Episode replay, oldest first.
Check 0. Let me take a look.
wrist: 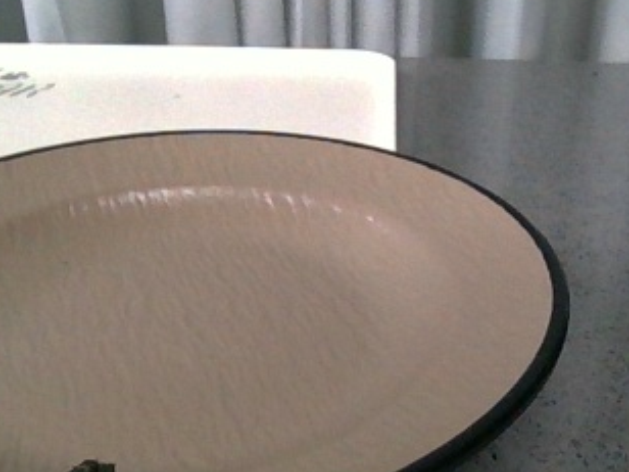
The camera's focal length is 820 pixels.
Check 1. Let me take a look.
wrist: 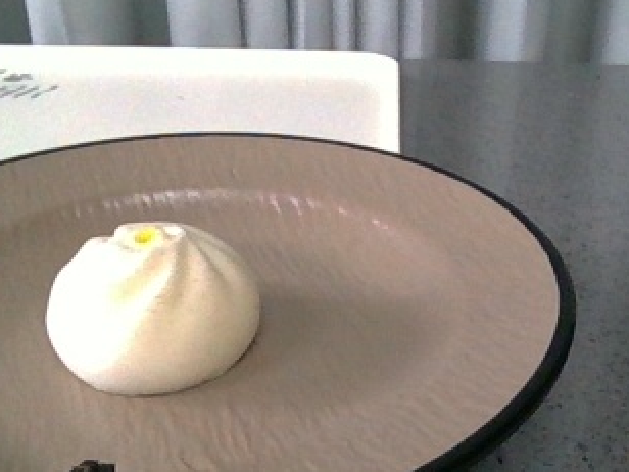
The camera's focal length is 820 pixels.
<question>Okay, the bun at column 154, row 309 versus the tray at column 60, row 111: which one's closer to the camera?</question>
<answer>the bun</answer>
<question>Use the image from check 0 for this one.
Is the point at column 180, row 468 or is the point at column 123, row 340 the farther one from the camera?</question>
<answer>the point at column 123, row 340</answer>
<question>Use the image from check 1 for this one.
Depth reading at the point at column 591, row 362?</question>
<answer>27.3 cm</answer>
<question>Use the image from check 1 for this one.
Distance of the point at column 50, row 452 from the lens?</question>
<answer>21.4 cm</answer>
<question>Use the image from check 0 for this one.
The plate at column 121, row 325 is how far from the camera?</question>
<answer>26.4 cm</answer>
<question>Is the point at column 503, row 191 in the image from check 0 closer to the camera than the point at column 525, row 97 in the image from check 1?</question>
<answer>yes</answer>
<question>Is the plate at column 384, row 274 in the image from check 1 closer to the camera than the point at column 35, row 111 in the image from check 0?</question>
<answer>yes</answer>
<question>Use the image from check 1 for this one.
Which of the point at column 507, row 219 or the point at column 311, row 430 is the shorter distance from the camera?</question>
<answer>the point at column 311, row 430</answer>
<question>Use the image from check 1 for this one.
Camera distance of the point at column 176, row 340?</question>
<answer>21.5 cm</answer>
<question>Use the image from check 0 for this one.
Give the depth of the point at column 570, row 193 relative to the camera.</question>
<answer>40.9 cm</answer>
